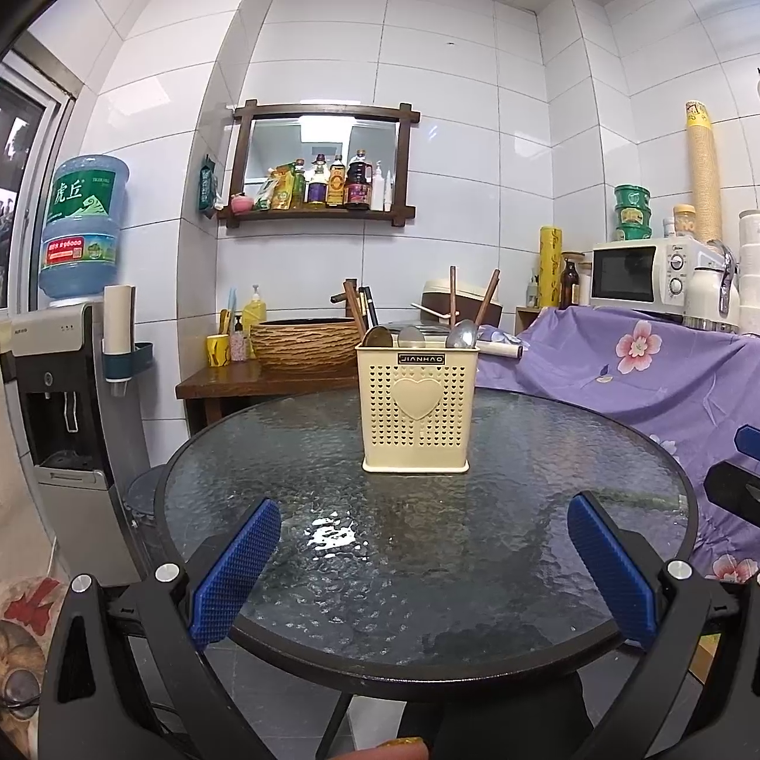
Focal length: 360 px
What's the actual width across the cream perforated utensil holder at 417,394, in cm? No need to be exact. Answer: roughly 13 cm
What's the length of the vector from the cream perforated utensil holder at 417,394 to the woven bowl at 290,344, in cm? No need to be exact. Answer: Looks like 66 cm.
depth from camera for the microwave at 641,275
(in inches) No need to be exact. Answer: Maybe 38 in.
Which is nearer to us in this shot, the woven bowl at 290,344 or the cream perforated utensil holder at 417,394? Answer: The cream perforated utensil holder.
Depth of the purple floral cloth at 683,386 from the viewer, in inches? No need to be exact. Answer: It's 28 in away.
